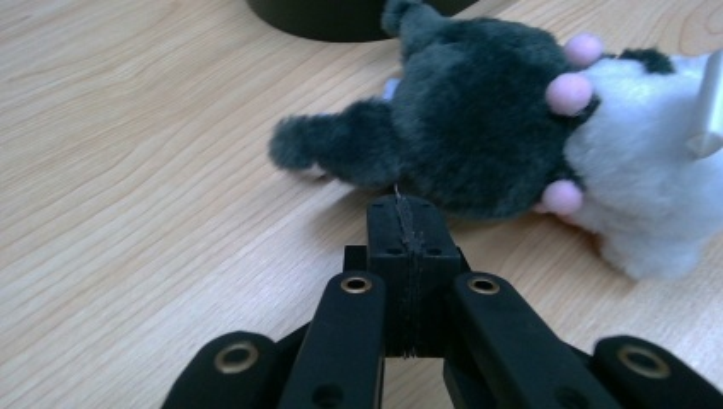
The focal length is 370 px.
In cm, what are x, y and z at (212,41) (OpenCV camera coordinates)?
(-7.5, -8.2, 18.5)

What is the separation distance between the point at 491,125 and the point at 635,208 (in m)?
0.040

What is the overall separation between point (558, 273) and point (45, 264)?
0.563 ft

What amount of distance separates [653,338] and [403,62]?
0.385 feet

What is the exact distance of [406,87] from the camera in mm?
107

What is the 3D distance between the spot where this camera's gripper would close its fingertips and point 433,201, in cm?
2.3

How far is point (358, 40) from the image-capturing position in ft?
0.576

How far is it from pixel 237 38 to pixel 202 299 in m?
0.132

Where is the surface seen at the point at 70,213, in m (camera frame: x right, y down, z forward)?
(-0.110, 0.003, 0.138)

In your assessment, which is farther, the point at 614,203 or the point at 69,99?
the point at 69,99

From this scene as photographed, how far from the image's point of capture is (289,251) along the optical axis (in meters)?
0.124

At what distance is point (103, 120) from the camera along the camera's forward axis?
0.531 ft

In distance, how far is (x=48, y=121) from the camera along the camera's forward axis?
0.164 m

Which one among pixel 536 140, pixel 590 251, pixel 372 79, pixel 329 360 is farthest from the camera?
pixel 372 79

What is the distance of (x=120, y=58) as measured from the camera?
183 millimetres

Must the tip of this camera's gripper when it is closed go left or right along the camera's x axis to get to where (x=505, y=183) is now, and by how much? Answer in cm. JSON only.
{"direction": "right", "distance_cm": 2.8}

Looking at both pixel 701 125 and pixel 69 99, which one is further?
pixel 69 99

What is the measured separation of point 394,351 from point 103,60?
201 mm

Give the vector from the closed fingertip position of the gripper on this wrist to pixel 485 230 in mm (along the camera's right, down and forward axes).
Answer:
(31, 1, 9)

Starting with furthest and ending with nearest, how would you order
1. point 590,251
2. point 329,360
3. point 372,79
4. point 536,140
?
1. point 372,79
2. point 590,251
3. point 536,140
4. point 329,360

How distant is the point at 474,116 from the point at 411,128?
0.055 feet

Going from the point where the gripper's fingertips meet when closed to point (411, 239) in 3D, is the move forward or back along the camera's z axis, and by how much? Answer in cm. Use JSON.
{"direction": "back", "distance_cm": 3.4}

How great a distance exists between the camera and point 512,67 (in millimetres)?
93

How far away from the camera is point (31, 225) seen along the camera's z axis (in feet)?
0.447

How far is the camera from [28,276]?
126 millimetres

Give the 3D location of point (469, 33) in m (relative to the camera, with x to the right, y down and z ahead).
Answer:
(0.031, -0.049, 0.105)

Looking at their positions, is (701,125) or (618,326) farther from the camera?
(618,326)
